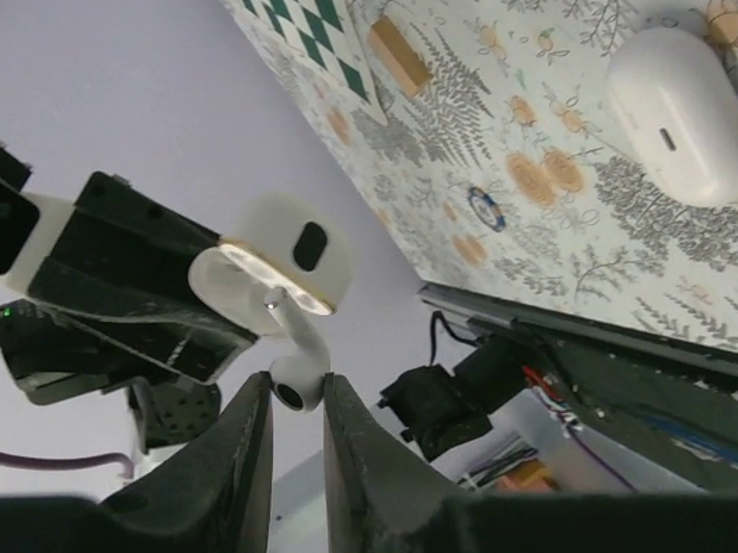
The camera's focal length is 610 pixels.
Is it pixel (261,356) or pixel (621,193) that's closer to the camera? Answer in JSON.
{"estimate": "pixel (621,193)"}

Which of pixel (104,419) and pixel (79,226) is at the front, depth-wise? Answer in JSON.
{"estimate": "pixel (79,226)"}

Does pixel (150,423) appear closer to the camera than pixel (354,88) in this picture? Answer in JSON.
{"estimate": true}

